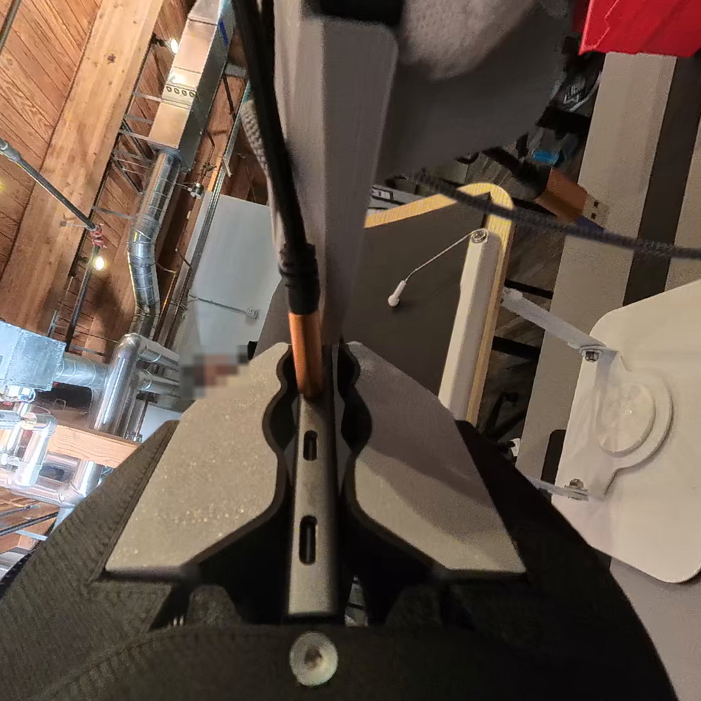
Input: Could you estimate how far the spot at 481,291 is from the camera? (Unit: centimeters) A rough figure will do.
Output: ~32 cm
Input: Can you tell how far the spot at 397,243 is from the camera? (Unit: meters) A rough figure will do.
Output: ~0.41 m
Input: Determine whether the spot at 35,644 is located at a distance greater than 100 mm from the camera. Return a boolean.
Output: False
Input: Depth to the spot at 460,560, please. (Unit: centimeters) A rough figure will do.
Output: ~6 cm
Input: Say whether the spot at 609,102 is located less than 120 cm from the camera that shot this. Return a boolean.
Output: True
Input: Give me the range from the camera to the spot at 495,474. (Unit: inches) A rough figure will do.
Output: ~3 in
